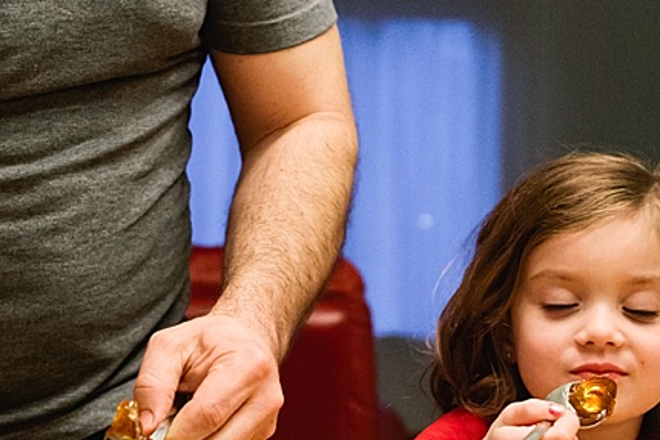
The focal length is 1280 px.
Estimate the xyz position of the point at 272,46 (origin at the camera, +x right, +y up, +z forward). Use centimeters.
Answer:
(-6, 18, 134)

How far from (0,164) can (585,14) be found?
7.57 metres

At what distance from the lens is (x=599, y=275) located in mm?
1310

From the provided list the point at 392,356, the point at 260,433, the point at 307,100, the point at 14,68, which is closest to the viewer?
the point at 260,433

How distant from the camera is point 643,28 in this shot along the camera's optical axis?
8392 millimetres

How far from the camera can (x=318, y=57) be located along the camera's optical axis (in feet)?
4.52

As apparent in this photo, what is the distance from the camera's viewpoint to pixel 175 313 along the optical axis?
1342 mm

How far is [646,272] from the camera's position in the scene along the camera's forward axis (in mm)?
1311

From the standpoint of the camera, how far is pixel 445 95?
836cm

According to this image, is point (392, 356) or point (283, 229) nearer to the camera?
point (283, 229)

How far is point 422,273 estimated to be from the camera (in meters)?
8.32

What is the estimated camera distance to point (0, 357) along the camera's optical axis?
119 centimetres

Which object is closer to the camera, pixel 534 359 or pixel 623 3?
pixel 534 359

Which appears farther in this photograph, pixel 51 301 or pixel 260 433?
pixel 51 301

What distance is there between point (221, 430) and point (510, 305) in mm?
549

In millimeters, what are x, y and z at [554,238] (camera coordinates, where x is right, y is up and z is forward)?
(237, -20, 1350)

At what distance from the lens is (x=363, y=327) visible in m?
2.95

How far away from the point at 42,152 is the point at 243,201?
0.73 feet

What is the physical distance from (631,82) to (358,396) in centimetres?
591

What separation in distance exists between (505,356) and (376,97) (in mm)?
6937

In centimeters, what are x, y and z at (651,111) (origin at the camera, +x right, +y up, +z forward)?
(208, 70, 835)

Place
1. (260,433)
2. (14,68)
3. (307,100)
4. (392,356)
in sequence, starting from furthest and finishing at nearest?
(392,356)
(307,100)
(14,68)
(260,433)

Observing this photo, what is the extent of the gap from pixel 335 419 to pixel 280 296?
5.75 ft
